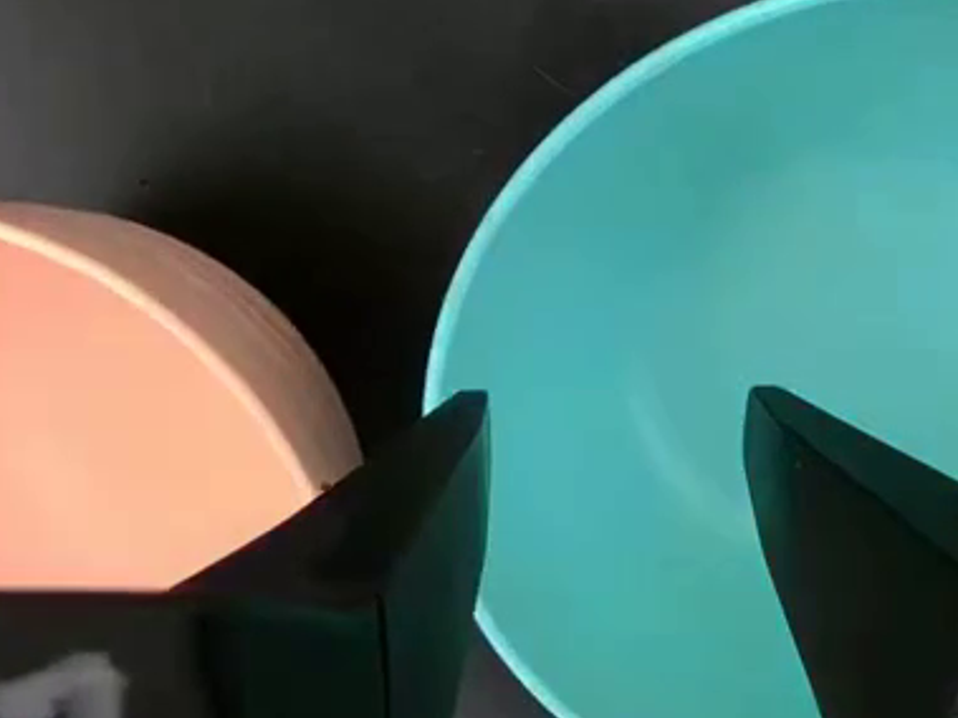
sideways move needed to align with the teal bowl seen at (x=946, y=200)?
(A) right 7.3 cm
(B) left 7.3 cm
Answer: A
What's the straight-line gap from fingertip to the peach-orange bowl seen at (x=36, y=413)?
(A) 12.7 cm
(B) 36.1 cm
(C) 25.5 cm
(D) 18.0 cm
Answer: D
How far does the arm still need to advance before the fingertips are even with the teal bowl seen at (x=946, y=200)?
(A) 6.6 cm
(B) 12.0 cm
Answer: A
To aim the TCP right at the teal bowl seen at (x=946, y=200), is that up or down in the image?
(A) up
(B) down
Answer: A
